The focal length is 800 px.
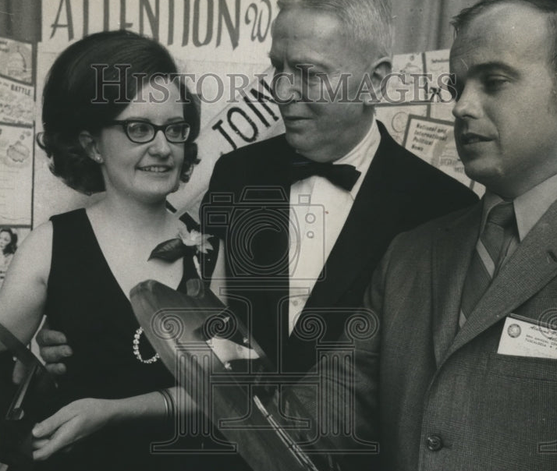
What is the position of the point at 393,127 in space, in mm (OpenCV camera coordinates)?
(378, -354, 2658)

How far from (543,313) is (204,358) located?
1.04 metres

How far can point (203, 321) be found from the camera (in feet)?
8.50

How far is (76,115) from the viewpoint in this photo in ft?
8.70

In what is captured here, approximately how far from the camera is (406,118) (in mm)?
2652

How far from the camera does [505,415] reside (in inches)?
89.9

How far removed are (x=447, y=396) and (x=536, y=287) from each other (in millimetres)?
399

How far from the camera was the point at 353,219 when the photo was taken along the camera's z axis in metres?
2.63

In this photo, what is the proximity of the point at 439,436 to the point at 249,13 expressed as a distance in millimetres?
1468

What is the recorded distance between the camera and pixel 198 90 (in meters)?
2.66

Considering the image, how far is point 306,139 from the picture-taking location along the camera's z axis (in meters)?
2.64

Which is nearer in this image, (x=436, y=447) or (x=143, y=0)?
(x=436, y=447)

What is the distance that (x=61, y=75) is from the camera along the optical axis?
8.73ft

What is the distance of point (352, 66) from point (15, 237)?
124 cm

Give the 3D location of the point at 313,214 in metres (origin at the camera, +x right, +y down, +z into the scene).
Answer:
(0.11, -0.07, 2.63)

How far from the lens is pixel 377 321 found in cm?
254

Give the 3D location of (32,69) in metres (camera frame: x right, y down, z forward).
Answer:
(-0.82, -0.55, 2.67)

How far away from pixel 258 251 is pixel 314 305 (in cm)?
25

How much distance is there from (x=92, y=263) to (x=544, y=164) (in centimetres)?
146
